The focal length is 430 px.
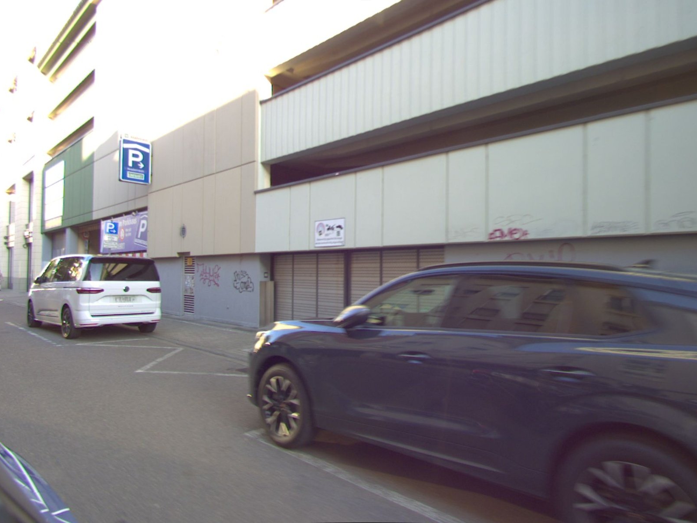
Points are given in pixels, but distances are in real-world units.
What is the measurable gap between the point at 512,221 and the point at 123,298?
8725 mm

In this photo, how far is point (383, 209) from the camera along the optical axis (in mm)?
8546

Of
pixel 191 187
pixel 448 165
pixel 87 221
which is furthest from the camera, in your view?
pixel 87 221

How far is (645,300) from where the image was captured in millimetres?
2116

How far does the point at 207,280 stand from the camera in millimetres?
13798

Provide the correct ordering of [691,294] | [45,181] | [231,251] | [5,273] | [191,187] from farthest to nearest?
[5,273] > [45,181] > [191,187] > [231,251] > [691,294]

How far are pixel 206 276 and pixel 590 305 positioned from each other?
1289cm

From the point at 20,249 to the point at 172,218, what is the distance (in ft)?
84.2

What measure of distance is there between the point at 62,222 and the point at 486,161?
88.6ft

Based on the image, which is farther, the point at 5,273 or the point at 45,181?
the point at 5,273

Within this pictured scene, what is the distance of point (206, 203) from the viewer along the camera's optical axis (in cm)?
1370

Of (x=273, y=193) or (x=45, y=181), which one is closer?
(x=273, y=193)

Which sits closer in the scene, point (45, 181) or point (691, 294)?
point (691, 294)

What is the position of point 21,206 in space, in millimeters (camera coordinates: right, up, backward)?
(-24265, 4006, -33560)

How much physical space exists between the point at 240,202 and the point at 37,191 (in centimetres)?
2531

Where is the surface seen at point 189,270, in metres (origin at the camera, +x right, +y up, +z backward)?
(-5.32, -0.30, -14.87)

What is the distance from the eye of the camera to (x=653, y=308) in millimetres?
2085

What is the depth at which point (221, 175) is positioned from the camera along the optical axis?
513 inches

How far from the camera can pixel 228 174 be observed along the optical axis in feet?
42.0

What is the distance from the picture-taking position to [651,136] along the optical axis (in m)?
5.36

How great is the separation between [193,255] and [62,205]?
1728cm

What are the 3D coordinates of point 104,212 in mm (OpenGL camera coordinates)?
(-11351, 2241, -20837)

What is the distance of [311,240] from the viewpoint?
10.1m
